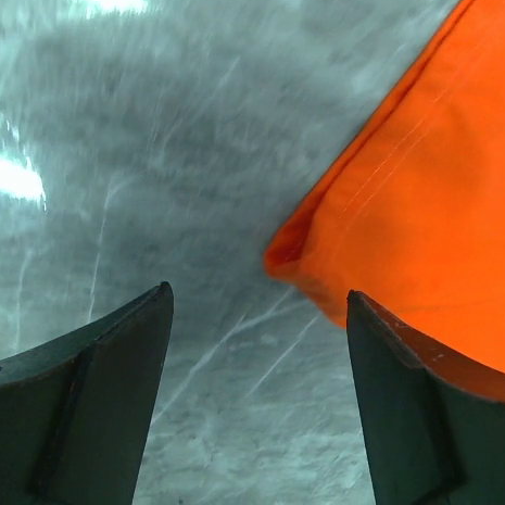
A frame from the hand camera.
Q1. In this image, is the orange cloth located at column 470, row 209 less than 5.1 cm from the tips of the fingers?
1: No 2: Yes
A1. 1

